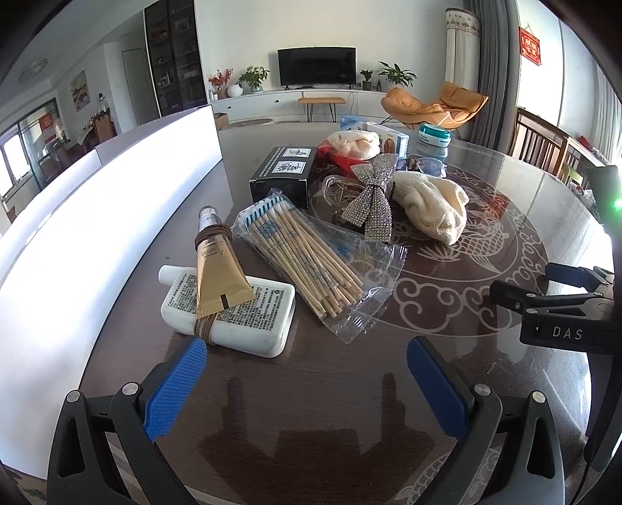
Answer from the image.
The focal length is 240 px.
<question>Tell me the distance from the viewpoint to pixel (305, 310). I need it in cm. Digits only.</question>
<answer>15.4</answer>
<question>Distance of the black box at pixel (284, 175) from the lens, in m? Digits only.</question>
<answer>0.221</answer>
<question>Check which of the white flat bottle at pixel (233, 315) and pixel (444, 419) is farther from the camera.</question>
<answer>white flat bottle at pixel (233, 315)</answer>
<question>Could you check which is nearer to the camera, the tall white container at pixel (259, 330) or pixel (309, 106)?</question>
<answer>tall white container at pixel (259, 330)</answer>
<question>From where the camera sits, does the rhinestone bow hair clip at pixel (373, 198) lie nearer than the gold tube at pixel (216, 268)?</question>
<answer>No</answer>
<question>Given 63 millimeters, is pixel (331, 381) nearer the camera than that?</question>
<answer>No</answer>
